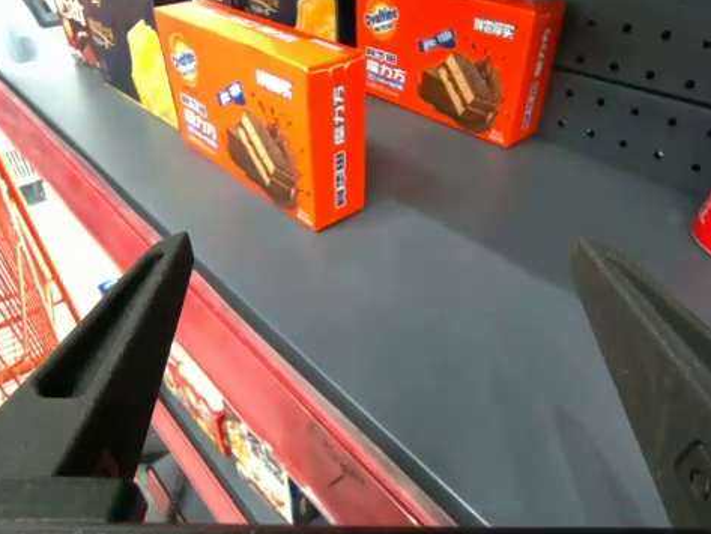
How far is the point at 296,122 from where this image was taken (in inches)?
11.72

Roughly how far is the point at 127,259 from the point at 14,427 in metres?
0.313

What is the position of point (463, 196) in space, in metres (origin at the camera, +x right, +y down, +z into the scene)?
(0.078, -0.051, 0.359)

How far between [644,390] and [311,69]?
0.237 meters

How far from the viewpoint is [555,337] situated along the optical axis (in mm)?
267

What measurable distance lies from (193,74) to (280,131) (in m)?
0.106

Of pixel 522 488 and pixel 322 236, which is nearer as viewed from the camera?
pixel 522 488

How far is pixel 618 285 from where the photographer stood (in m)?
0.105

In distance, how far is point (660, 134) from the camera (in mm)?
380

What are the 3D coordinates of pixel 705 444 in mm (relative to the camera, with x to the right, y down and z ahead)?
(56, 28, 79)

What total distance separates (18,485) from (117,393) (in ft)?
0.074

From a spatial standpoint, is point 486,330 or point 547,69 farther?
point 547,69

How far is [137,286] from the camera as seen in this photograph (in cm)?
10.3

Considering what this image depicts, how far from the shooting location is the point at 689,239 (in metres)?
0.339

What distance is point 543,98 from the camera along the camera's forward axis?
432 millimetres

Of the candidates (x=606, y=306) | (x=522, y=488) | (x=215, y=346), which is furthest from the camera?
(x=215, y=346)

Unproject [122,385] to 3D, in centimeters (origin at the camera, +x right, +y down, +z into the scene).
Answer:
(-4.0, 2.1, 8.5)

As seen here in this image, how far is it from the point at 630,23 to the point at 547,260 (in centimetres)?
20.7

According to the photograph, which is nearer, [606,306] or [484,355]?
[606,306]

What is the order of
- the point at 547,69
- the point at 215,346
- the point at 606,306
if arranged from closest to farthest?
the point at 606,306 < the point at 215,346 < the point at 547,69

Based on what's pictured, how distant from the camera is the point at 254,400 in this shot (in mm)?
286

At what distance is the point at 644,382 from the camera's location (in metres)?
0.095

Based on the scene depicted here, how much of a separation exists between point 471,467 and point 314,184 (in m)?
0.186
